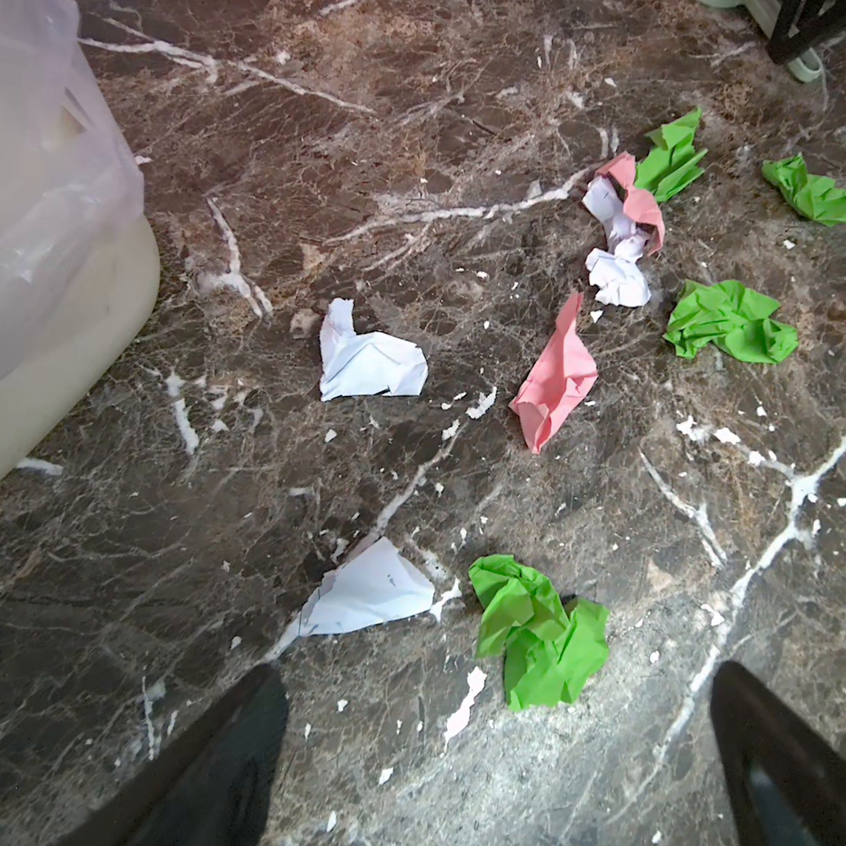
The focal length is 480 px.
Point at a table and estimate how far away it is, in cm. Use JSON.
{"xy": [824, 534], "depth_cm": 27.3}
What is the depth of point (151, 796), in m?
0.064
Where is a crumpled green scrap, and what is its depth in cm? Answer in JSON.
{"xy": [538, 631], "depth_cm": 20.4}
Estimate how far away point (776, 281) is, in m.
0.310
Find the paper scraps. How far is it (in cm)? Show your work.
Position in the image: (552, 371)
Edge pixels: (536, 361), (590, 390)
Apparent size = √((590 - 536)² + (390 - 361)²) = 61 px
True size ≈ 3.3 cm
Distance = focal length · true size / apparent size = 480 · 3.3 / 61 = 26.0 cm
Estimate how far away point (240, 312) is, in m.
0.249
